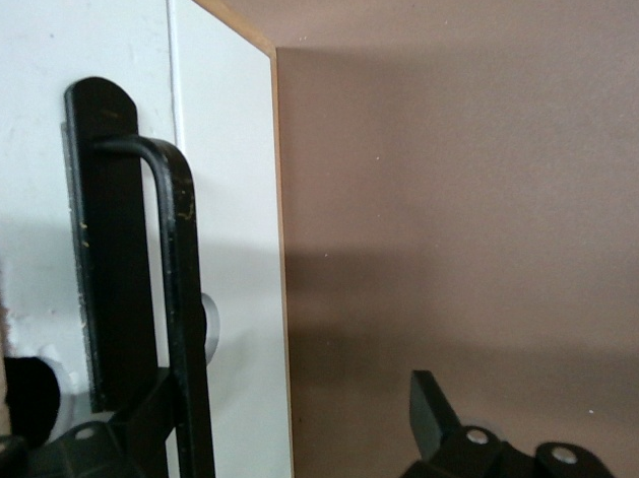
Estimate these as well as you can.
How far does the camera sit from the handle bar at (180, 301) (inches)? approx. 4.9 inches
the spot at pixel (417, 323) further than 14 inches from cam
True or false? false
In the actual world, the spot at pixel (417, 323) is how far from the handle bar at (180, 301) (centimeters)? approx. 18.4 centimeters
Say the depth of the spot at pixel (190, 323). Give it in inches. approx. 5.0 inches
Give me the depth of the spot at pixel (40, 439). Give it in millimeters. approx. 121 millimeters
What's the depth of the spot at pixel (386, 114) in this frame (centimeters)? approx. 26.0 centimeters
